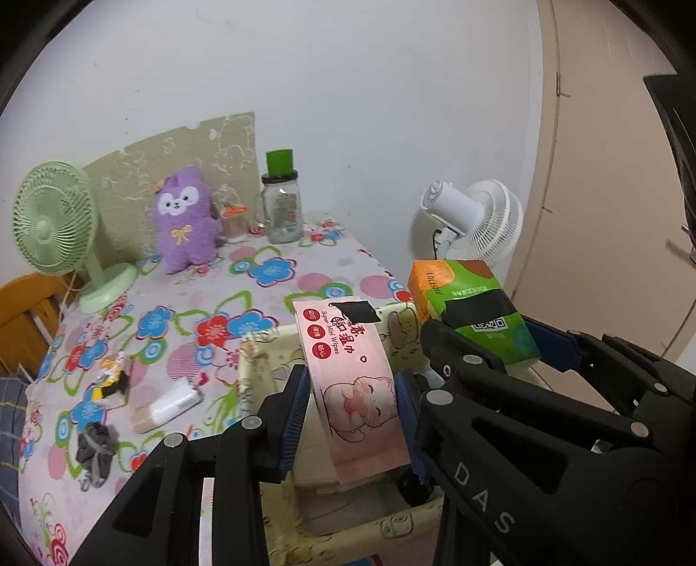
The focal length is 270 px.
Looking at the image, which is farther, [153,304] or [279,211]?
[279,211]

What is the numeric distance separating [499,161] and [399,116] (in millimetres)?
457

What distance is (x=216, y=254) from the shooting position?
486mm

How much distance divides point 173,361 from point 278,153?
0.386m

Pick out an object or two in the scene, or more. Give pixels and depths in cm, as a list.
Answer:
- pink wipes pack (348, 370): 11.7 cm
- cream fabric bin (256, 361): 18.1 cm

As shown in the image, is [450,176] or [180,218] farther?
[450,176]

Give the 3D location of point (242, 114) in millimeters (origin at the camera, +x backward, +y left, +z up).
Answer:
(-441, 235, 413)

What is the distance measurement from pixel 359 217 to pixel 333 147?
0.698ft

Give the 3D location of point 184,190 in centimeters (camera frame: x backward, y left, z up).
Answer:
(-42.9, 33.5, 23.0)

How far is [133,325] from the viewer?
33.0 centimetres

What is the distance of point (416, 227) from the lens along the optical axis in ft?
2.677

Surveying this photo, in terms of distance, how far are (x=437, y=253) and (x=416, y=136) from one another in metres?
0.339

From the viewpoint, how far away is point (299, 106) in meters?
0.478

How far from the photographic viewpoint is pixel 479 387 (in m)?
0.072

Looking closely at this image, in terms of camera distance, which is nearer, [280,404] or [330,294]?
[280,404]

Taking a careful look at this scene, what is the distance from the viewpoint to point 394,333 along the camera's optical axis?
0.220 metres

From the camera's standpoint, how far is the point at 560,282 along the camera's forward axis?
0.846 meters

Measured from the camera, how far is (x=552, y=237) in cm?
83.7
